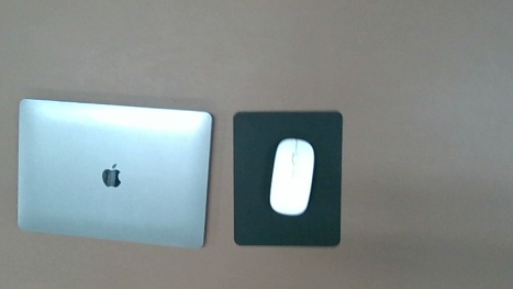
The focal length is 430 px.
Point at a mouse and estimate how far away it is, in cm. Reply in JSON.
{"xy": [290, 177], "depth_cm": 63.0}
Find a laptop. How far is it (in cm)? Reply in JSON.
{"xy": [73, 173], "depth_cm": 66.6}
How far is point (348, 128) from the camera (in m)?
0.64
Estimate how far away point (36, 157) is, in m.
0.67
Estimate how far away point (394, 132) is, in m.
0.64
